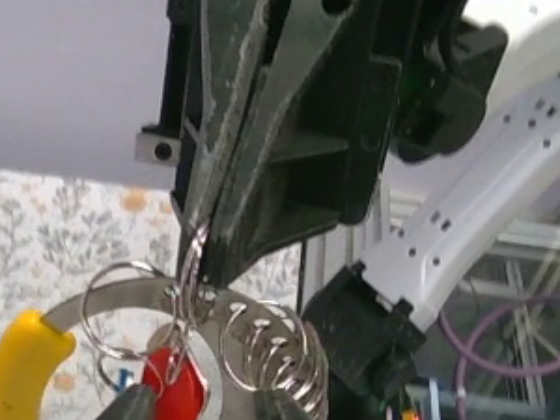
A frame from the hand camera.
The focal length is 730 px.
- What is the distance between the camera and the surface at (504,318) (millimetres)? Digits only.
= 747
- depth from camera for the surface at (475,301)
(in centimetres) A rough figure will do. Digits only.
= 76
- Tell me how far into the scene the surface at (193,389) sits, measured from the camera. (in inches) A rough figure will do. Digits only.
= 6
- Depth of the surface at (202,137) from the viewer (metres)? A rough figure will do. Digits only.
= 0.17
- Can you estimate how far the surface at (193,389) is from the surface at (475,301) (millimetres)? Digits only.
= 646
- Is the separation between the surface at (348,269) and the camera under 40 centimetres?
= No.
